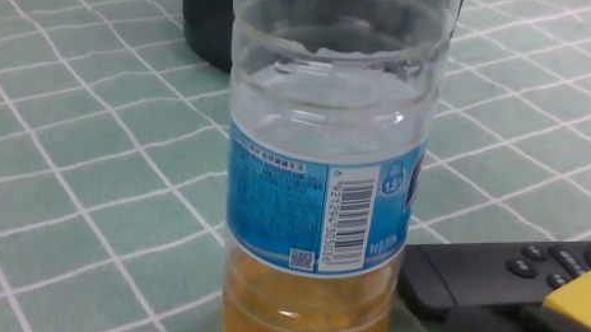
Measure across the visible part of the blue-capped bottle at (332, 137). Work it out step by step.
True span ≈ 5.8 cm
Opposite edges: (231, 133), (425, 141)
Span in pixels = sqrt((425 - 231)^2 + (141 - 133)^2) = 194 px
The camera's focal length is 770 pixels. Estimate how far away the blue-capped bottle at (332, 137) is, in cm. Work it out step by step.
Distance from the camera = focal length * true span / span in pixels = 770 * 5.8 / 194 = 23.0 cm
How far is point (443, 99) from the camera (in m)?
0.464
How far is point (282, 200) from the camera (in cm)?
23.1
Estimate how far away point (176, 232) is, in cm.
35.5
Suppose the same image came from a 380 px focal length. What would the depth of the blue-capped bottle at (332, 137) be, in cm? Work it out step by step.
Distance from the camera = focal length * true span / span in pixels = 380 * 5.8 / 194 = 11.4 cm
